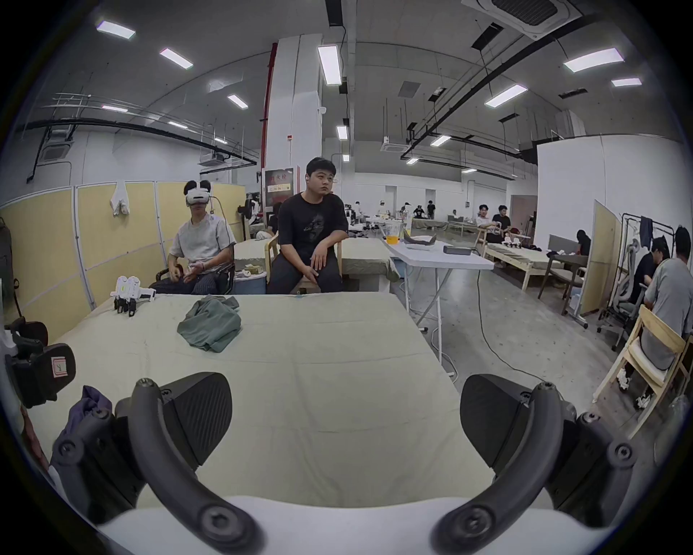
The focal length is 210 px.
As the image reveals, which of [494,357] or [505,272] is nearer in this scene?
[494,357]

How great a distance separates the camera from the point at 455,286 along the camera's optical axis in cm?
246.2

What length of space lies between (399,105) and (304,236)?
8.025m

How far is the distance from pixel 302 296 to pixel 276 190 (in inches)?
124.37

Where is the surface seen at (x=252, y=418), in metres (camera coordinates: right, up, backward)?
(-0.210, -0.315, -0.358)

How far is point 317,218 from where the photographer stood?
132.7cm

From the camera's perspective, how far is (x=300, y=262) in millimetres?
1280

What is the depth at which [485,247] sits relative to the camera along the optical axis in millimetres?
3266

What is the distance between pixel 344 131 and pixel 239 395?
693.8 cm

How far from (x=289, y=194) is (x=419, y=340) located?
3.541 metres

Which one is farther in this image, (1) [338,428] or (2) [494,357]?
(2) [494,357]

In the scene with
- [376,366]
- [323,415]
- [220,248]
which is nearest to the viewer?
[323,415]

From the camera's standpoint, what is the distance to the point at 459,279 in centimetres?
269.5

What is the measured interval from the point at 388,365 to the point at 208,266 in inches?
52.26

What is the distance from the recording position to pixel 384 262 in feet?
5.713

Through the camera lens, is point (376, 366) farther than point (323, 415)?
Yes

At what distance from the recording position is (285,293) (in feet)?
4.170

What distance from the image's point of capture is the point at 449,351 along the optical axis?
4.205 ft

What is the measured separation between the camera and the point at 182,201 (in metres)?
1.811

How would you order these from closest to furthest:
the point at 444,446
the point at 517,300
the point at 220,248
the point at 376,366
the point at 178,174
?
1. the point at 444,446
2. the point at 376,366
3. the point at 220,248
4. the point at 517,300
5. the point at 178,174

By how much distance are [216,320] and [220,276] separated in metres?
0.621

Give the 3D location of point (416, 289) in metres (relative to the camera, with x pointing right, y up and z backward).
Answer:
(0.880, -0.148, -2.498)

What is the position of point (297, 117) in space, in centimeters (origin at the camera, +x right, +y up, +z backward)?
(-96.1, 314.0, -315.0)
